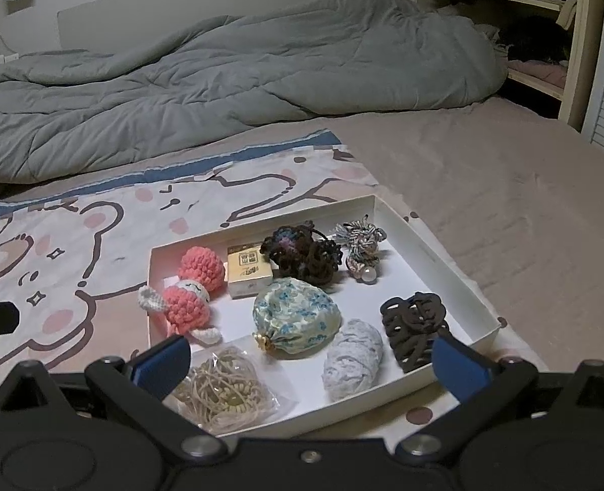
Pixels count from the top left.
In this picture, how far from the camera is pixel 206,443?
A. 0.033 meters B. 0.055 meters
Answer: B
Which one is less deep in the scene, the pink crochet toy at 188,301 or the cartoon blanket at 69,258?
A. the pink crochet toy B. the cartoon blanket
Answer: A
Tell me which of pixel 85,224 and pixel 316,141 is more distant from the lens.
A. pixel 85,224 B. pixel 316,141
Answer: B
